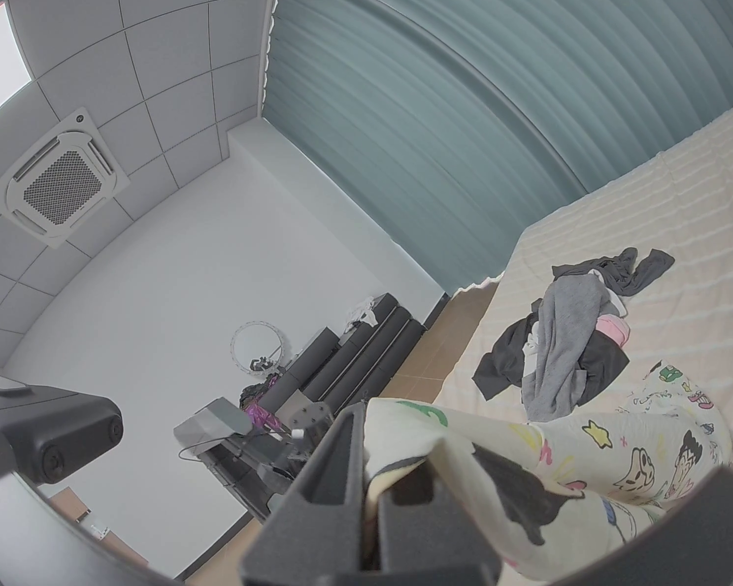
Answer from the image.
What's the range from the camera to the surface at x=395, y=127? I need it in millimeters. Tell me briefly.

The camera is separated from the surface at x=395, y=127 by 1593 mm.

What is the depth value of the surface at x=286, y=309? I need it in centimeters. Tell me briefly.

From the lens, the surface at x=286, y=309 is about 239.7 cm away.

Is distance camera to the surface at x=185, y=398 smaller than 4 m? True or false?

true

